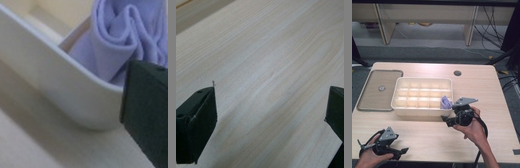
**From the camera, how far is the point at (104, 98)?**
15.6 cm

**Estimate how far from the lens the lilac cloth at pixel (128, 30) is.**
16.5 cm

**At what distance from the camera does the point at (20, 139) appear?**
20.5 cm

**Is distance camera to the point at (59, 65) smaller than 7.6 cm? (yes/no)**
no

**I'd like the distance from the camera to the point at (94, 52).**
17.0 cm

